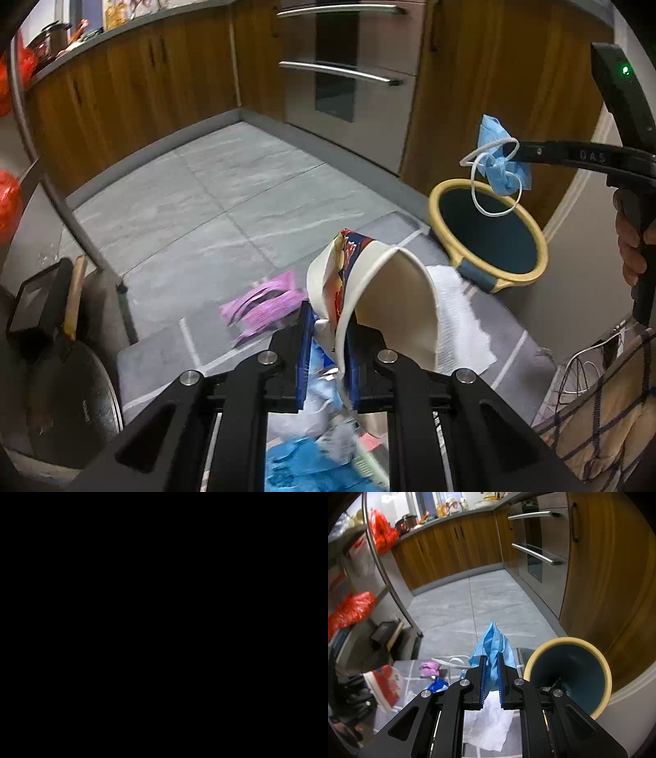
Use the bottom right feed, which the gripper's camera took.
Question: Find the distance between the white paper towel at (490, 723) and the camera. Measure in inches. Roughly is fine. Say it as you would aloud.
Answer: Nine inches.

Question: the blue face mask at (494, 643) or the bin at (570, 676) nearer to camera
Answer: The blue face mask.

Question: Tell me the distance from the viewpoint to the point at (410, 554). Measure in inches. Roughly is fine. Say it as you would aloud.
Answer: Forty inches.

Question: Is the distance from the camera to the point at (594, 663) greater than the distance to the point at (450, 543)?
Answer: No.

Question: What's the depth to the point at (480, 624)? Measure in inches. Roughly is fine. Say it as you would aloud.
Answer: Thirty-three inches.

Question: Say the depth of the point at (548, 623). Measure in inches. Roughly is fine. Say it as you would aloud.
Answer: Twenty-nine inches.

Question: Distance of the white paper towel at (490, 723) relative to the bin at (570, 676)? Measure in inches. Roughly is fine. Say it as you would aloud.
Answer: Fourteen inches.

